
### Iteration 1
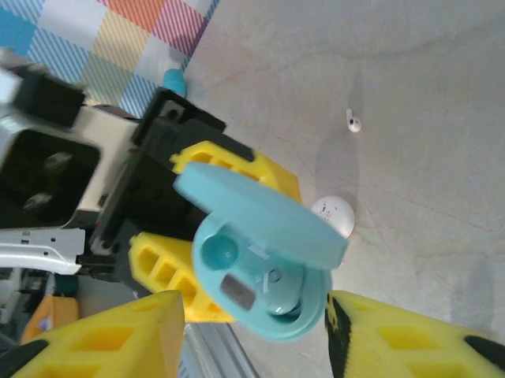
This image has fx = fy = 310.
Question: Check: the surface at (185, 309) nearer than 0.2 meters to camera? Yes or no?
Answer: yes


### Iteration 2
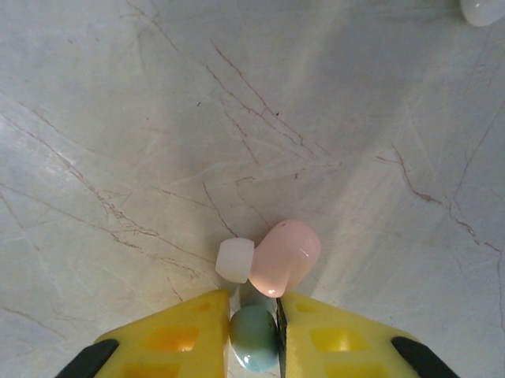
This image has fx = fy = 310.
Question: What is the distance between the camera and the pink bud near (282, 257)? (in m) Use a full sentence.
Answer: The camera depth at the pink bud near (282, 257) is 0.078 meters.

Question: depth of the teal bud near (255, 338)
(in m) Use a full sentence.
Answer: Looking through the camera, the teal bud near (255, 338) is about 0.084 meters away.


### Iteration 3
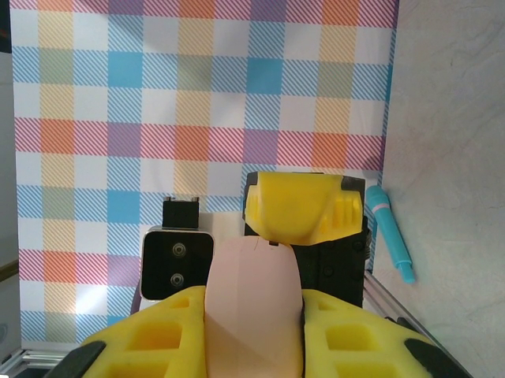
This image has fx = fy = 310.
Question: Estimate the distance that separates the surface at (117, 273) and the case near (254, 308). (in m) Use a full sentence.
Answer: distance from the surface at (117, 273) to the case near (254, 308) is roughly 0.859 meters

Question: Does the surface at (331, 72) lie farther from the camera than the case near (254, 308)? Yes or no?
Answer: yes

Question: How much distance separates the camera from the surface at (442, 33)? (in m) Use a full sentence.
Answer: Judging by eye, the surface at (442, 33) is 0.521 meters from the camera.

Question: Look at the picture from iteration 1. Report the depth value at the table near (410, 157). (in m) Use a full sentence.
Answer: The table near (410, 157) lies at roughly 0.283 meters from the camera.

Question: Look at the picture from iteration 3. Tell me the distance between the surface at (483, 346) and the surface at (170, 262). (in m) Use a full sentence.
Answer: The vector from the surface at (483, 346) to the surface at (170, 262) has a length of 0.440 meters.


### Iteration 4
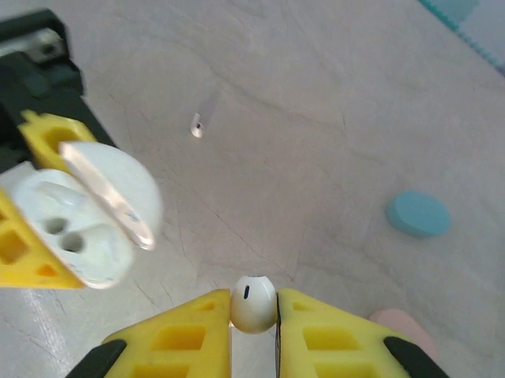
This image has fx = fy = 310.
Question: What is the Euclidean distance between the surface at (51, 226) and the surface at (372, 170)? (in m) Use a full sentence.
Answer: The straight-line distance between the surface at (51, 226) and the surface at (372, 170) is 0.327 meters.

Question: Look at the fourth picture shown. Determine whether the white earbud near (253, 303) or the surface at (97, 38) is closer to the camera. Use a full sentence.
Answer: Of the white earbud near (253, 303) and the surface at (97, 38), the one in front from the camera's view is the white earbud near (253, 303).


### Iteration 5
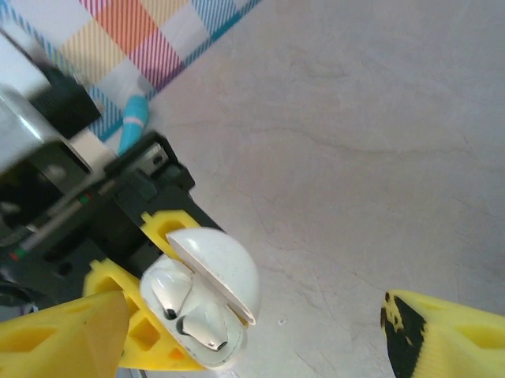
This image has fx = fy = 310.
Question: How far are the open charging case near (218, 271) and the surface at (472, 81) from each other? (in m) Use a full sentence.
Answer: Measured in 3D, the distance from the open charging case near (218, 271) to the surface at (472, 81) is 0.420 meters.

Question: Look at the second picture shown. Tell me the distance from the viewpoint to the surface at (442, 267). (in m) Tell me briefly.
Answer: The camera depth at the surface at (442, 267) is 0.109 meters.

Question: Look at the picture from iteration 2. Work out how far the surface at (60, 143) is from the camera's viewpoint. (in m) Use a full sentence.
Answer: The surface at (60, 143) appears at a camera distance of 0.067 meters.

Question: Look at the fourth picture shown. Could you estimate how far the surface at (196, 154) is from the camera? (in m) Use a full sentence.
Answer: Measured from the camera, the surface at (196, 154) is 0.340 meters away.

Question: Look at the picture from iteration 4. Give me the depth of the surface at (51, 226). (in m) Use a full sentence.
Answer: Along the camera's viewing axis, the surface at (51, 226) is 0.108 meters out.

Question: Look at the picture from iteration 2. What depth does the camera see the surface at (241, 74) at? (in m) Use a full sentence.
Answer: The camera sees the surface at (241, 74) at a depth of 0.069 meters.

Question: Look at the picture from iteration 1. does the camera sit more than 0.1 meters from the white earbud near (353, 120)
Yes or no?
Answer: yes

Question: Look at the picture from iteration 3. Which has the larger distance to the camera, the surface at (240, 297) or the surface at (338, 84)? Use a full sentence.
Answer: Comparing the surface at (338, 84) and the surface at (240, 297), the more distant object is the surface at (338, 84).

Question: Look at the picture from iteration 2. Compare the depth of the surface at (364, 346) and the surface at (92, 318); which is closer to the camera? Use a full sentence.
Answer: Depth-wise, of the surface at (364, 346) and the surface at (92, 318), the nearer is the surface at (364, 346).

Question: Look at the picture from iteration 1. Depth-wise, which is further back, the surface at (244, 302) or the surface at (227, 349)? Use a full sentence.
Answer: Of the surface at (244, 302) and the surface at (227, 349), the one sitting further away is the surface at (227, 349).

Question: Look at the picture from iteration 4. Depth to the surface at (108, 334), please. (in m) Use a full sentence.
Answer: The photo places the surface at (108, 334) at a depth of 0.266 meters.

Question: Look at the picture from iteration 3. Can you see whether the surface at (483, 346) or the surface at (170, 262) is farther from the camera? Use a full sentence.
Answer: Between the surface at (483, 346) and the surface at (170, 262), the more distant from the lens is the surface at (483, 346).

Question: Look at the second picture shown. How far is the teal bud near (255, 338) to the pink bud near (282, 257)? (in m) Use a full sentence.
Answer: Measured point to point, the teal bud near (255, 338) and the pink bud near (282, 257) are 0.025 meters apart.

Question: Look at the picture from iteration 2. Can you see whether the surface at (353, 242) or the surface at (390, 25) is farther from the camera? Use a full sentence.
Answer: In terms of distance to the camera, between the surface at (353, 242) and the surface at (390, 25) the larger belongs to the surface at (353, 242).

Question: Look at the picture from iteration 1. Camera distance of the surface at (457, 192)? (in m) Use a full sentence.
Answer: The estimated depth of the surface at (457, 192) from the camera is 0.251 meters.

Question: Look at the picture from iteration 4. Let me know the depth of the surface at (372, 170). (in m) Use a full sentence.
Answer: From the lens, the surface at (372, 170) is about 0.355 meters away.

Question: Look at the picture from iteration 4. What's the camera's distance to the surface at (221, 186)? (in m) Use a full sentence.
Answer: Judging by eye, the surface at (221, 186) is 0.328 meters from the camera.

